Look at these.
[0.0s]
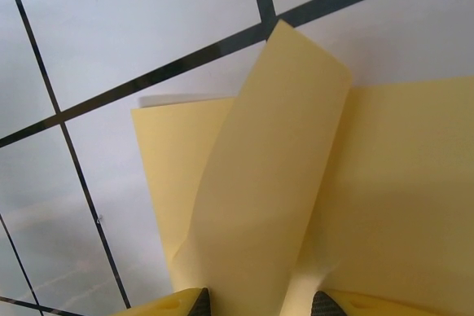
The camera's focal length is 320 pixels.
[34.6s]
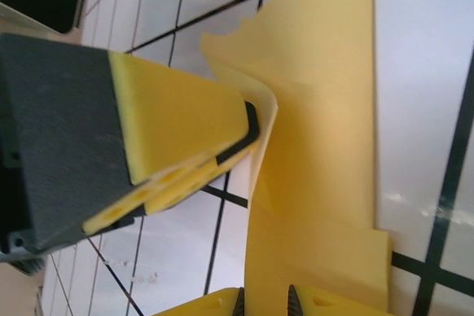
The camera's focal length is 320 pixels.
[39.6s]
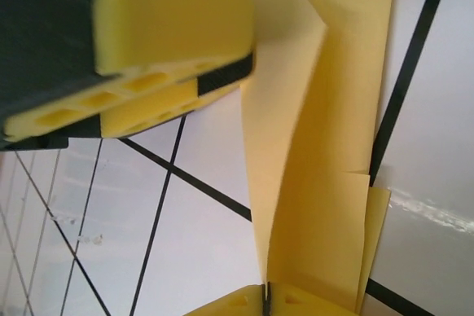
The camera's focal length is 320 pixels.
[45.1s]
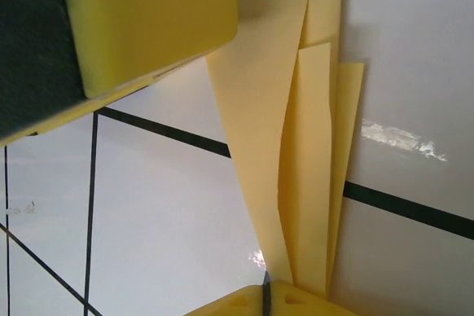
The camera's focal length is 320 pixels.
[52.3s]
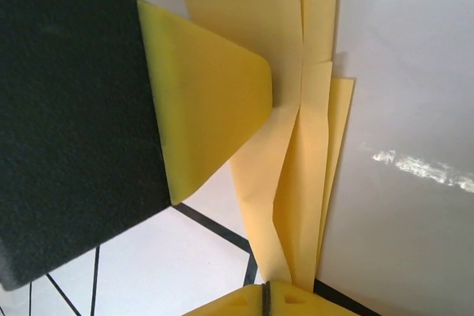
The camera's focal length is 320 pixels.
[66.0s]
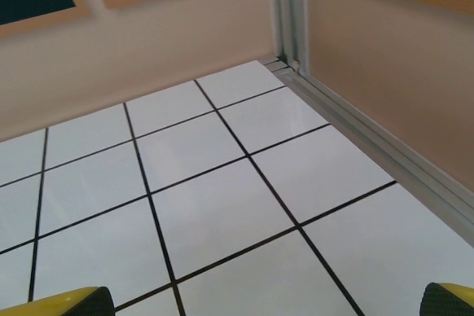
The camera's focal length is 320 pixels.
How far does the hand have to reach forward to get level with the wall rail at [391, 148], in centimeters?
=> 22.3
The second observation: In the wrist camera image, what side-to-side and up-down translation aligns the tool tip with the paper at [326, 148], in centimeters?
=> right: 2.0, up: 3.4
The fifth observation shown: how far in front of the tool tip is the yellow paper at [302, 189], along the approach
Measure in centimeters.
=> 0.8
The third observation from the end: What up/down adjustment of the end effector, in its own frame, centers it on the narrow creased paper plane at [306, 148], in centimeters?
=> up: 4.3
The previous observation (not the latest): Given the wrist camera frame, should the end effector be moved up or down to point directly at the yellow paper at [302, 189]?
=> up
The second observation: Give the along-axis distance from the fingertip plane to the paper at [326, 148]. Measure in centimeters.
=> 3.6
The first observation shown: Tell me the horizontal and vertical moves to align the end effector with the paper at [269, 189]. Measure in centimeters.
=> right: 0.0, up: 3.4
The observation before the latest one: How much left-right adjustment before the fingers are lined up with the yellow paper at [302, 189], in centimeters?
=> right: 0.9
